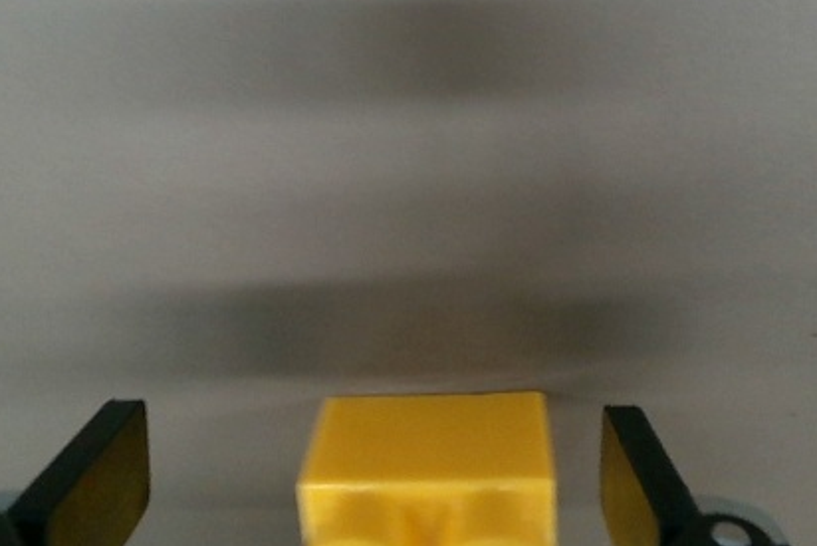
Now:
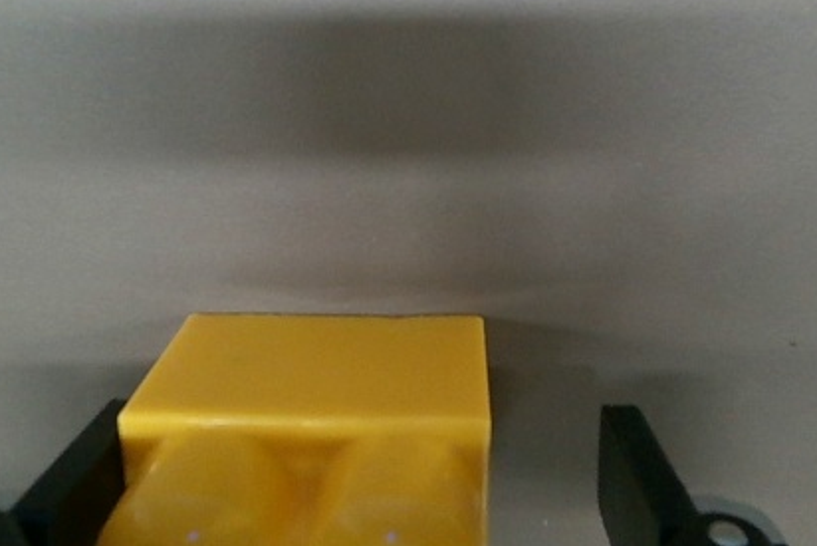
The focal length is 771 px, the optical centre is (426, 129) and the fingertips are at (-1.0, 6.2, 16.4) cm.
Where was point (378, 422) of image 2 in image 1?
[473, 484]
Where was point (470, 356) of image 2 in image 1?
[533, 426]
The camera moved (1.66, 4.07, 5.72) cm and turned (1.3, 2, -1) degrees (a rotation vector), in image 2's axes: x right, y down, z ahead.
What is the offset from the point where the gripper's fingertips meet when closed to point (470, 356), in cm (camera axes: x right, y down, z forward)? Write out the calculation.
Same point in image 1: (533, 426)
Lens distortion: small
Without the rotation = (533, 426) rotated by (-1.3, -2, 1) degrees = (501, 447)
Parallax in y = 447 - 356 = 91 px
Pixels from centre = 447 - 129 = 318 px
Depth = (focal length * move down - pixels from centre * move ahead) / parallax = (771 * 4.07 - 318 * 5.72) / 91 = (3137.97 - 1818.96) / 91 = 1319.01 / 91 = 14.5 cm
Right of the camera = (x - centre x) * depth / focal length = (470 - 426) * 14.5 / 771 = 0.8 cm
Down from the camera = (y - centre y) * depth / focal length = (356 - 129) * 14.5 / 771 = 4.3 cm
From the fingertips = (right, down, depth) - fingertips = (0.8, 4.3, 14.5) - (-1.0, 6.2, 16.4) = (1.8, -1.9, -1.9) cm
Would closing now pinch that exact spot? no
